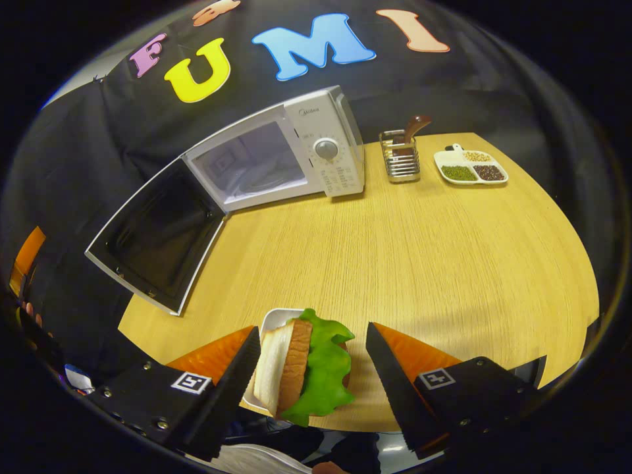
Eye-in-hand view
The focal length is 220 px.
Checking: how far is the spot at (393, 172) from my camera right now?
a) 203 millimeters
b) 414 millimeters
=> b)
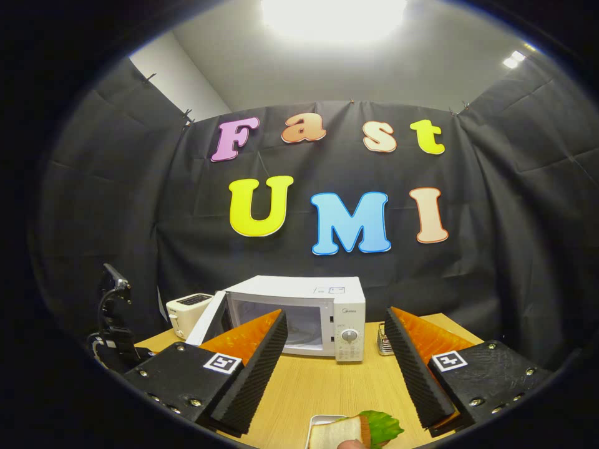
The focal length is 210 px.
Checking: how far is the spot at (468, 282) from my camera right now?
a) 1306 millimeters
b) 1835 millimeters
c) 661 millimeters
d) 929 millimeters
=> c)
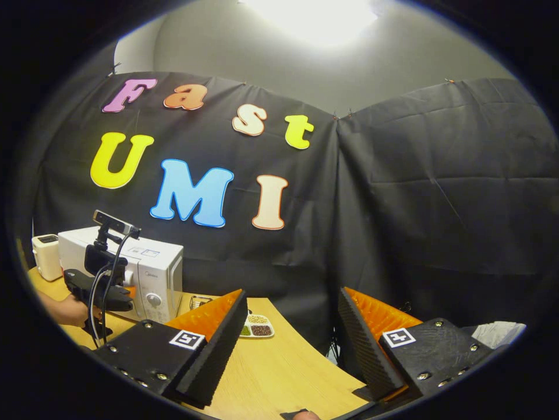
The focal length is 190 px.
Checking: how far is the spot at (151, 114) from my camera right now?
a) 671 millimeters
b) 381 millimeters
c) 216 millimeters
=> a)
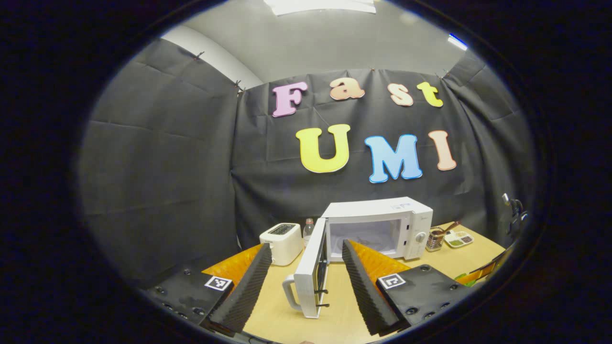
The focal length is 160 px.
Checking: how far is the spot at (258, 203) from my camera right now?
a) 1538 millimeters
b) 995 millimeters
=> b)
